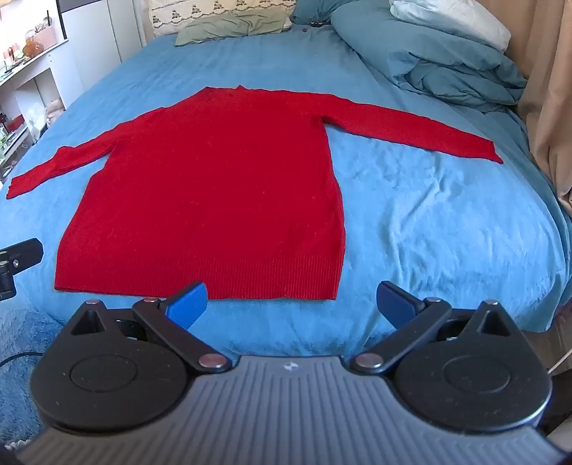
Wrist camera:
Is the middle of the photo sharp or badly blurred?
sharp
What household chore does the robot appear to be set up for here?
folding laundry
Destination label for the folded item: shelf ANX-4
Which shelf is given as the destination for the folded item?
ANX-4
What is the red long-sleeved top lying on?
a bed with blue bedding
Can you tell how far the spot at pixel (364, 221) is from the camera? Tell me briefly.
Around 30.4cm.
